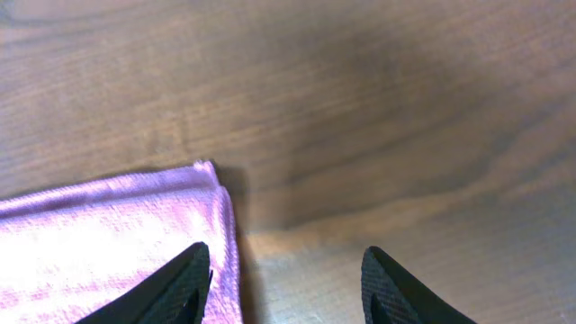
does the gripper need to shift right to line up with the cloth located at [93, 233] No
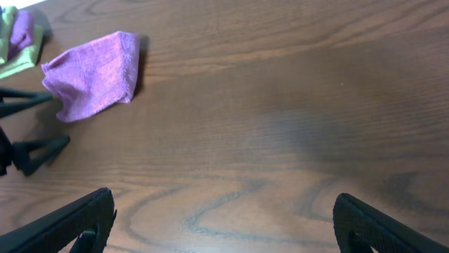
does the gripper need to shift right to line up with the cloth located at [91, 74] No
